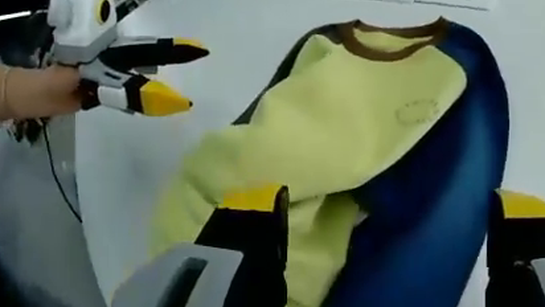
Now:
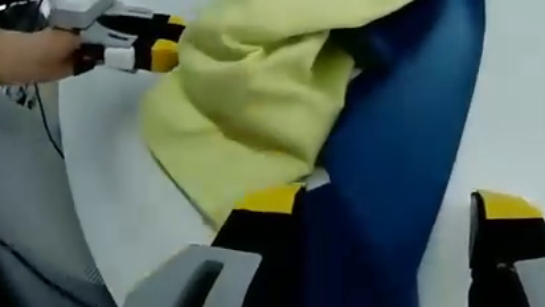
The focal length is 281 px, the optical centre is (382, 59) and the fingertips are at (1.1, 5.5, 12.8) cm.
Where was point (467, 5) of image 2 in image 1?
[488, 125]
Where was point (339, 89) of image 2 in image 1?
[341, 243]
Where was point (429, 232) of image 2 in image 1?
out of view
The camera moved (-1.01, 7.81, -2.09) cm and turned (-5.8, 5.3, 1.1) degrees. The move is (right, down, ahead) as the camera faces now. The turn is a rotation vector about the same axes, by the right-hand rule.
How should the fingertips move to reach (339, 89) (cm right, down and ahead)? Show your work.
Same point in image 1: (341, 243)
Lens distortion: too large to triangulate
Depth ≈ 16.9 cm
Right of the camera = (x − centre x) × depth / focal length = (339 − 382) × 16.9 / 281 = -2.6 cm
Down from the camera = (y − centre y) × depth / focal length = (89 − 59) × 16.9 / 281 = 1.8 cm
Offset = (right, down, depth) − fingertips = (-2.6, 1.8, 16.9) − (1.1, 5.5, 12.8) = (-3.7, -3.7, 4.1) cm
Between the fingers? no
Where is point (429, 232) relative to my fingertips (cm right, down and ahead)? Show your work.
Same point in image 1: out of view, so can't triangulate
Depth ≈ 11.0 cm
Right of the camera ≈ 2.1 cm
Down from the camera ≈ 7.9 cm
Offset = (right, down, depth) − fingertips = (2.1, 7.9, 11.0) − (1.1, 5.5, 12.8) = (1.0, 2.4, -1.8) cm
Between the fingers? no
